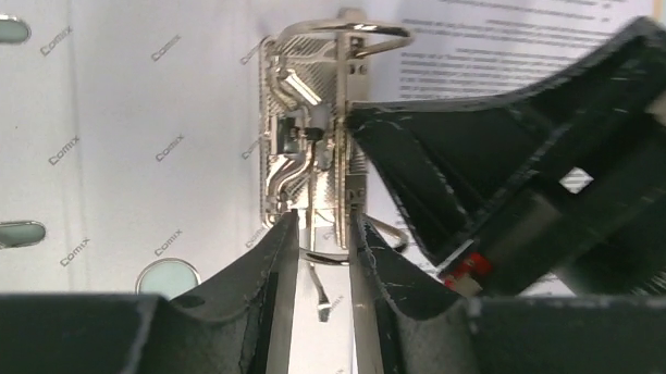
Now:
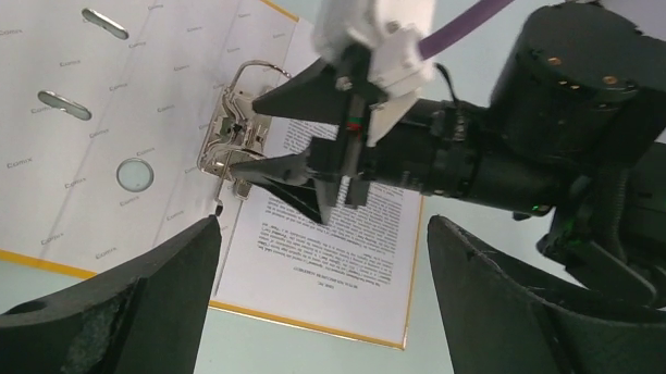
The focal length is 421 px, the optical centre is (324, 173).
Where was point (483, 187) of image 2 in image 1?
moved
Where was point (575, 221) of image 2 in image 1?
moved
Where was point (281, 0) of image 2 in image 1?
out of view
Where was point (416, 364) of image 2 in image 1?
out of view
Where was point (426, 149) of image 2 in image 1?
moved
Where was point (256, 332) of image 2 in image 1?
out of view
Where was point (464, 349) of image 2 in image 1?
on the gripper
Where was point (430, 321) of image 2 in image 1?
out of view
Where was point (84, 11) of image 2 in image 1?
out of view
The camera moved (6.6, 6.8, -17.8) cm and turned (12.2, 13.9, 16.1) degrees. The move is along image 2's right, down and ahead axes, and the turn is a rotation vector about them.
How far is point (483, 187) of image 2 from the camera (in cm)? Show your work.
Same point in image 1: it moved, so can't triangulate
Depth ≈ 24.2 cm
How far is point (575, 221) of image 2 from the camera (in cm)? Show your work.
Same point in image 1: it moved, so can't triangulate
Depth ≈ 21.9 cm
